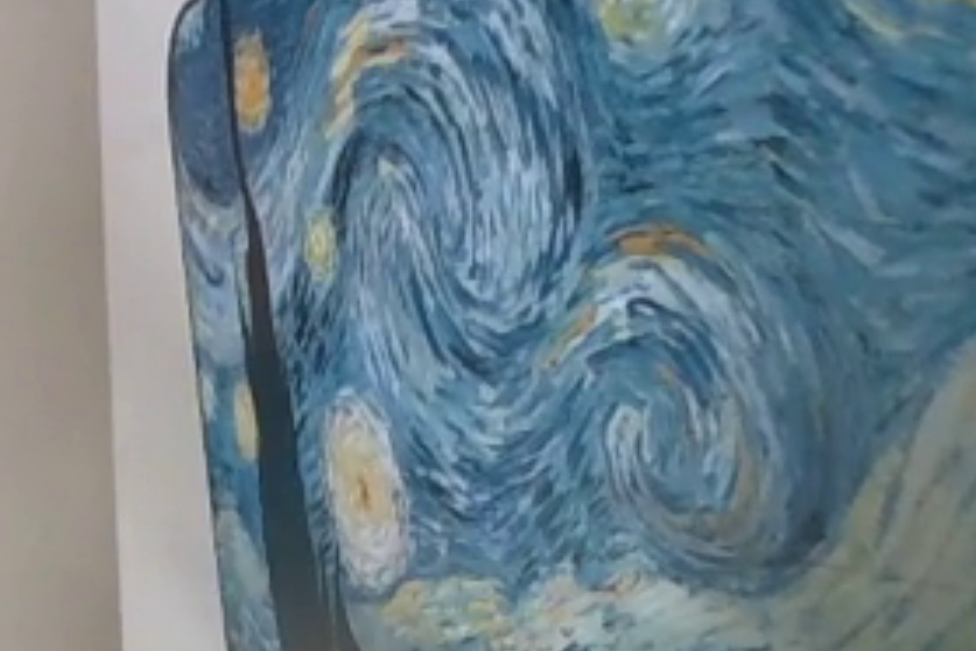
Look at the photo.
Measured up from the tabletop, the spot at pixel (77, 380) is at zero millimetres.
